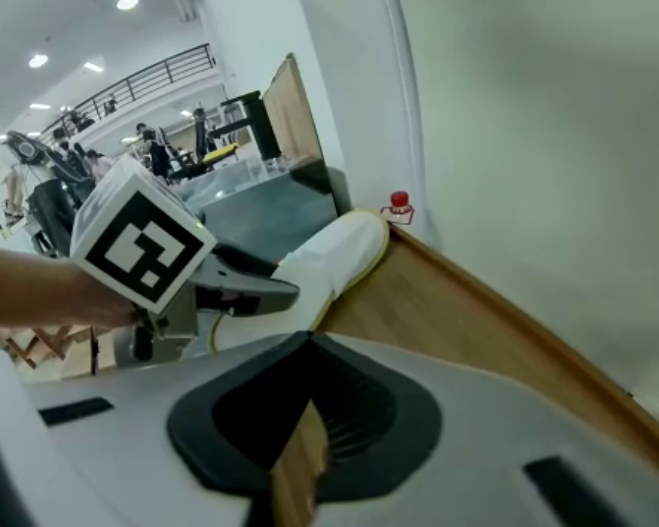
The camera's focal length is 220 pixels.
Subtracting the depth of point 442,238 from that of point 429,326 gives -219 millimeters.
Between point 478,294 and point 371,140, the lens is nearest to point 478,294.
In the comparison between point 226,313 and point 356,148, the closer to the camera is point 226,313.
